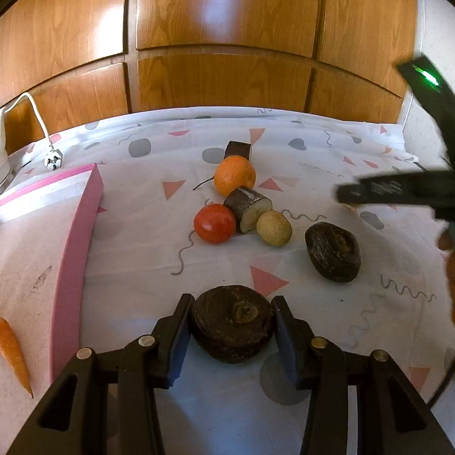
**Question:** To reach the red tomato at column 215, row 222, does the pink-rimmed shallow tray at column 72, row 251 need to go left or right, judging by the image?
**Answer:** Right

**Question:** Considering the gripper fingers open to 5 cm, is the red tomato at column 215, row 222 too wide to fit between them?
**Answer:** No

